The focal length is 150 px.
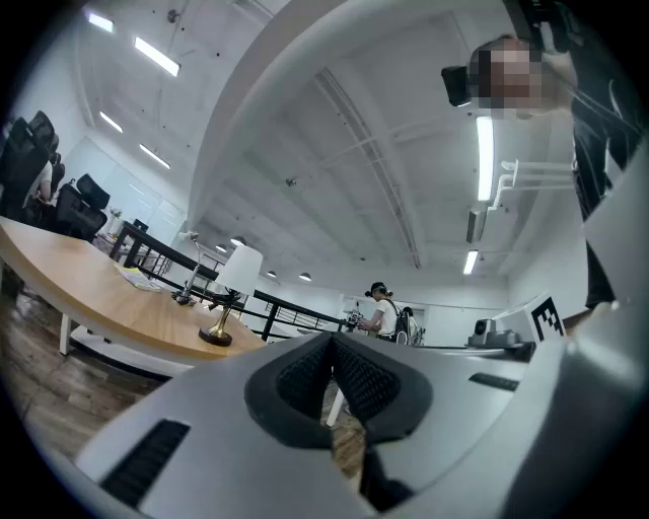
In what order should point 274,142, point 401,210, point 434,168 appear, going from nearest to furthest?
1. point 434,168
2. point 274,142
3. point 401,210

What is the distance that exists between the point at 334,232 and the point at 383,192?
7.894 ft

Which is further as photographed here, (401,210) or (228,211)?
(228,211)

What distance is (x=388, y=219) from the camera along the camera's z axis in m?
3.577

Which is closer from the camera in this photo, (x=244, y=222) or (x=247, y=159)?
(x=247, y=159)

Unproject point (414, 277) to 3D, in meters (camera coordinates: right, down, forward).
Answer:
(3.155, 0.647, 5.034)

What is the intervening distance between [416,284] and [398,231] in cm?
231.9

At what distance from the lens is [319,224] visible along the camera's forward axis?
4.523 meters

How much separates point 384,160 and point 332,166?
99.7cm

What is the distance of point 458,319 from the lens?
3.839 m

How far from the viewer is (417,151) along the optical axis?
6.094 ft

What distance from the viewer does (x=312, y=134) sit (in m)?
2.126

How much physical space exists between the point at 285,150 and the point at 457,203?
353.9 cm

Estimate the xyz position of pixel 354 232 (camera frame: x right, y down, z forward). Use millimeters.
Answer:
(855, -808, 4550)

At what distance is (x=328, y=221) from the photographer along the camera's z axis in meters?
4.425

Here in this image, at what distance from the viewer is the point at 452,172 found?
1.916 metres

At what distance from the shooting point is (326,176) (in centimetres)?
294.4

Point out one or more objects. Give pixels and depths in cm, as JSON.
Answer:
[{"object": "lamp", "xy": [231, 297], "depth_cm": 54.5}]
